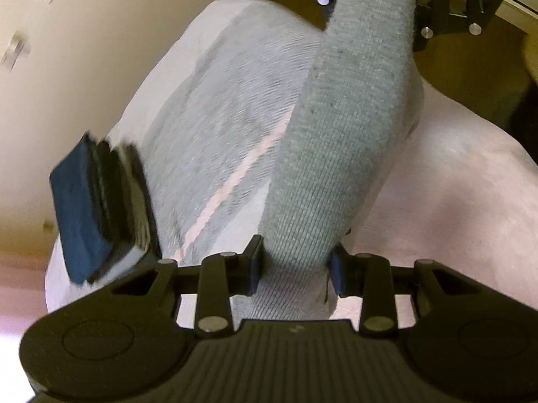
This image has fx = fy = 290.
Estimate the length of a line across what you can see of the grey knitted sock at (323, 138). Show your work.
True size: about 4.4 cm
Edge pixels: (288, 125), (381, 159)
Apparent size = sqrt((381 - 288)^2 + (159 - 125)^2) = 99 px
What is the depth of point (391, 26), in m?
0.107
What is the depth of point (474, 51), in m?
1.021
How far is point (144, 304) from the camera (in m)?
0.065
